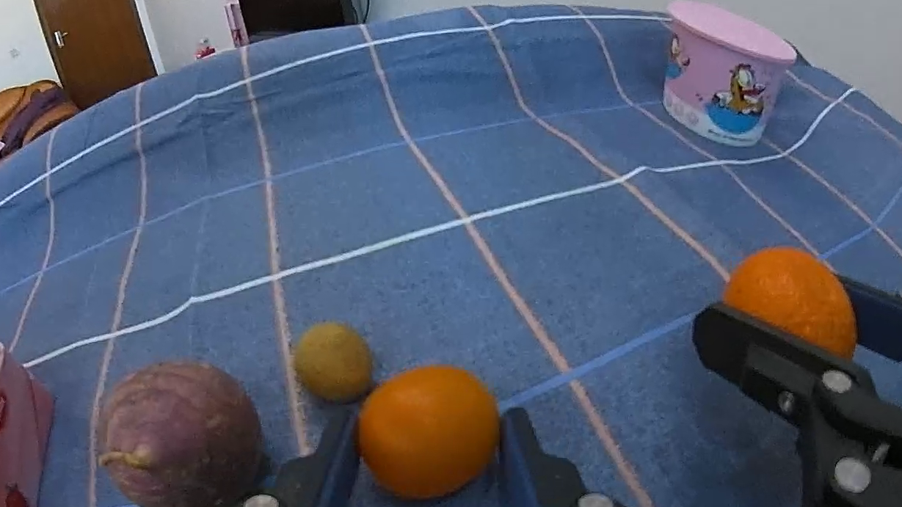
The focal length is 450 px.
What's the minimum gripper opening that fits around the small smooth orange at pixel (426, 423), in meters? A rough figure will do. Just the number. 0.04
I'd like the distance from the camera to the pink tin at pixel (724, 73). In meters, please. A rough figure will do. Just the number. 0.22
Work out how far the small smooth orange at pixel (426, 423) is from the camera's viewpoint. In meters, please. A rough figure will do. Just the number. 0.11
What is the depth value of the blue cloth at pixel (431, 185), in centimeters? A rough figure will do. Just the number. 23
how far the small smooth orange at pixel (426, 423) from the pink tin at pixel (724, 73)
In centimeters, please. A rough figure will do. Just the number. 29
